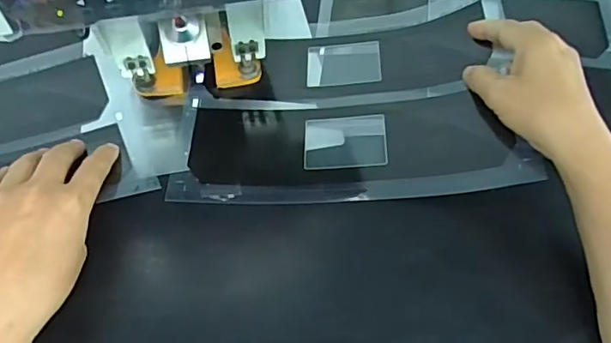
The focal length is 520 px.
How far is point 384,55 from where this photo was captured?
0.481m

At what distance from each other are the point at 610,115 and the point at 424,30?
17.5 cm

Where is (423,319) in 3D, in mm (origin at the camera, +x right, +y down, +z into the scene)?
(82, 103, 365)

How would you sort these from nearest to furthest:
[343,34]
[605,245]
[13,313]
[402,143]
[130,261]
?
[13,313]
[605,245]
[130,261]
[402,143]
[343,34]

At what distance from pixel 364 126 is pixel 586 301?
21.0 cm

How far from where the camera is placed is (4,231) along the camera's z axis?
1.061ft

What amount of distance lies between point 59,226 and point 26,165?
0.069m

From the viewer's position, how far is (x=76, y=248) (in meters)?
0.350

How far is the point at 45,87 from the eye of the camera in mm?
479

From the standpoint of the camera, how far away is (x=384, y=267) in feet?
1.272

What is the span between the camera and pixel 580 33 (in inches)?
19.40

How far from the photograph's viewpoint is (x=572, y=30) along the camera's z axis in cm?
49.5

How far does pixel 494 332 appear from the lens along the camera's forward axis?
35.8 cm

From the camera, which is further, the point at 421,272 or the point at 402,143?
the point at 402,143

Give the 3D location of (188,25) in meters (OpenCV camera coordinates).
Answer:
(-0.079, -0.098, 0.350)

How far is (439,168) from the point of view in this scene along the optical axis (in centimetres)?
40.3

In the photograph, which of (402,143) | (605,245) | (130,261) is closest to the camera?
(605,245)

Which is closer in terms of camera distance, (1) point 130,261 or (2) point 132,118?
(1) point 130,261

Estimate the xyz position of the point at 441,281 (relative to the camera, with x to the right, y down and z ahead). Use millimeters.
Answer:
(99, 80, 378)

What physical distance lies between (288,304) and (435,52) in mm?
251

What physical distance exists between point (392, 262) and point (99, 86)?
1.006ft

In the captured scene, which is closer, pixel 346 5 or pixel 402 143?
pixel 402 143

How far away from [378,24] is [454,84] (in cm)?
11.3
